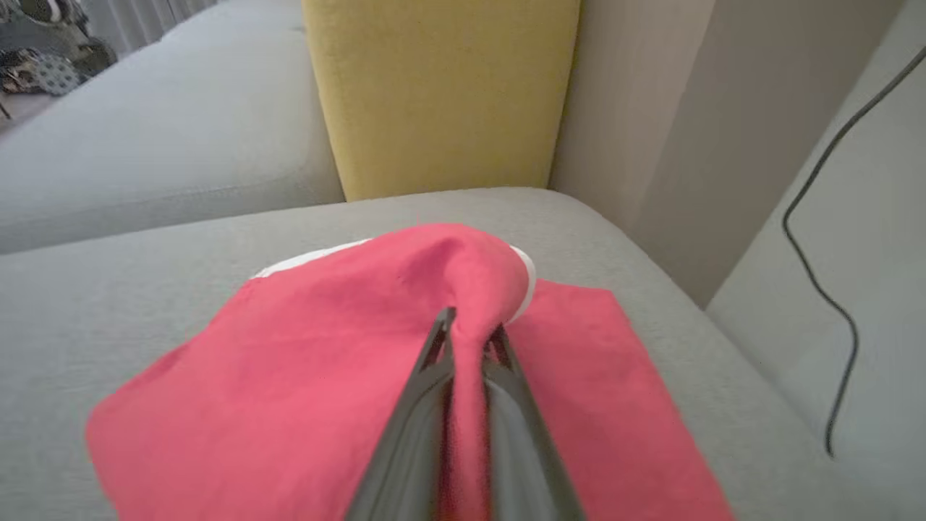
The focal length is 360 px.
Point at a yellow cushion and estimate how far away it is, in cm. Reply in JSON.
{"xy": [442, 71], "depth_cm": 40.7}
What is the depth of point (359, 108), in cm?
41.5
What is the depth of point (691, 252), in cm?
49.6
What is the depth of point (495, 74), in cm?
42.6
